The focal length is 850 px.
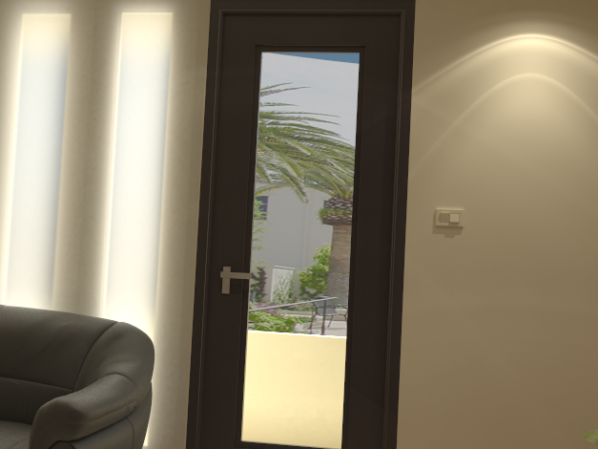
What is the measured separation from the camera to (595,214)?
12.5 ft

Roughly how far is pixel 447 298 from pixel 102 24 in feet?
7.15

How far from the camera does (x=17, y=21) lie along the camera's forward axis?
4.35 meters

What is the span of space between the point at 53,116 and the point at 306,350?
1727 mm

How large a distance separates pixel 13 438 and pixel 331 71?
217 cm

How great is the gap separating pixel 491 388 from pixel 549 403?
0.26 metres

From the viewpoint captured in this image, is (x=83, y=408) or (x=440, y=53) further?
(x=440, y=53)

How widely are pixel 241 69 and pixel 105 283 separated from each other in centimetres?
125

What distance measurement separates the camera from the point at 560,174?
384cm

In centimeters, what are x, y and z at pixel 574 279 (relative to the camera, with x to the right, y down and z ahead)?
(125, 25, 381)

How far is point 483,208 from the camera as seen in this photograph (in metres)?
3.90

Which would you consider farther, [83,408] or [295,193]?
[295,193]

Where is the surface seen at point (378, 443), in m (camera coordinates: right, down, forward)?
(0.37, 1.02, 3.96)

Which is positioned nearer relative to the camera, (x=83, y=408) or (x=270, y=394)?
(x=83, y=408)

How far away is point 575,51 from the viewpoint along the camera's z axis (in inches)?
152

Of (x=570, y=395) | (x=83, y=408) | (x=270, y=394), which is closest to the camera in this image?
(x=83, y=408)

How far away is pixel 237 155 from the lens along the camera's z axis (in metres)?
4.15

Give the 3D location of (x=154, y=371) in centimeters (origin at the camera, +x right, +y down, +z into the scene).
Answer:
(-70, 71, 413)

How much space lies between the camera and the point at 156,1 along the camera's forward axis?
166 inches

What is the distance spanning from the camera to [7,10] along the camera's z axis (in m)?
4.36

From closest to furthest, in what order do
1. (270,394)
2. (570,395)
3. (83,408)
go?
(83,408) < (570,395) < (270,394)

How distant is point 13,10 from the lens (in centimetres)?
436

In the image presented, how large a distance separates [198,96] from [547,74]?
167cm
